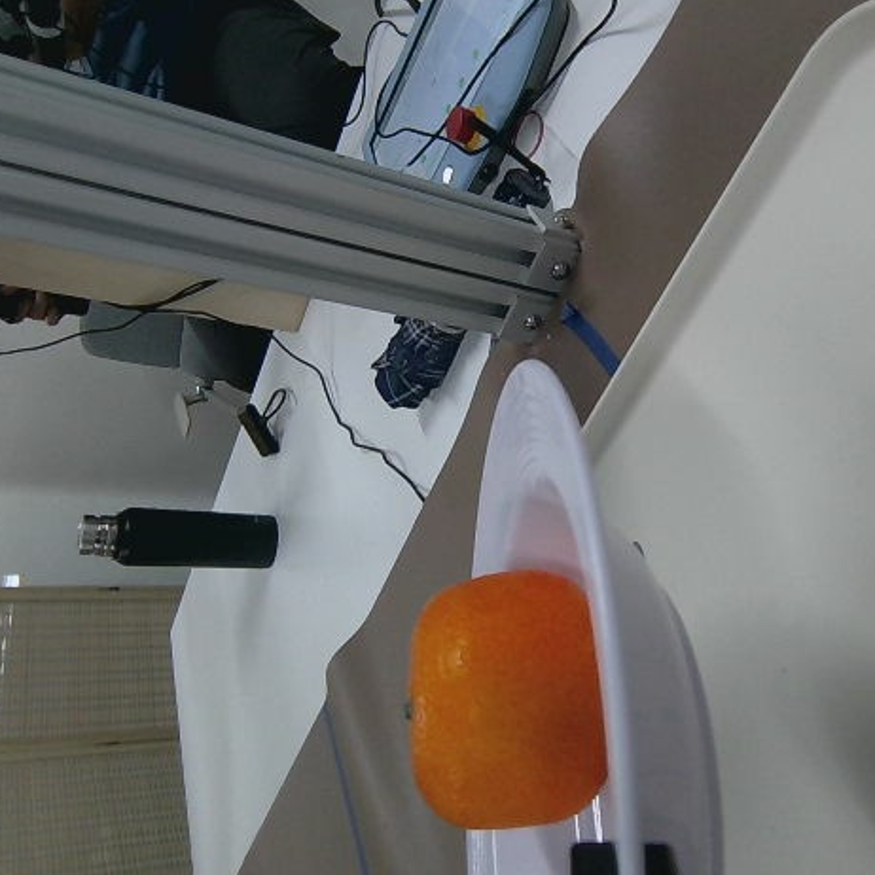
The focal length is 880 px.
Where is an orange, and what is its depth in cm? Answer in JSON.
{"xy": [502, 684], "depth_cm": 18.7}
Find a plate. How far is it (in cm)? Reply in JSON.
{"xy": [540, 519], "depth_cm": 25.7}
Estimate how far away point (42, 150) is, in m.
0.333
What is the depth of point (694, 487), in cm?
37.0
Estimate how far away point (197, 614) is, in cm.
144.9
